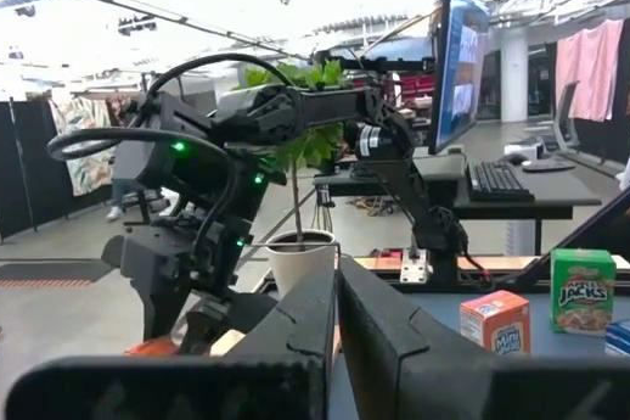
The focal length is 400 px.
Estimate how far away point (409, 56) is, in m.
1.267
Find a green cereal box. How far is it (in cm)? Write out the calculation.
Pixel: (583, 269)
Opposite edges: (580, 333), (584, 250)
Size in pixels = √((584 − 580)² + (333 − 250)²) = 83 px
Physical size ≈ 12.5 cm
Depth = focal length × physical size ÷ size in pixels = 400 × 12.5 ÷ 83 = 60.2 cm
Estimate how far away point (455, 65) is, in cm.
102.8
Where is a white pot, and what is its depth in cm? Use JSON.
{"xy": [293, 263], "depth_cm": 67.6}
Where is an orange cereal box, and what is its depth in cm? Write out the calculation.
Pixel: (494, 315)
Opposite edges: (460, 323), (529, 323)
Size in pixels = 529 − 460 = 69 px
Physical size ≈ 8.1 cm
Depth = focal length × physical size ÷ size in pixels = 400 × 8.1 ÷ 69 = 47.0 cm
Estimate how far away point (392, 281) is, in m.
0.792
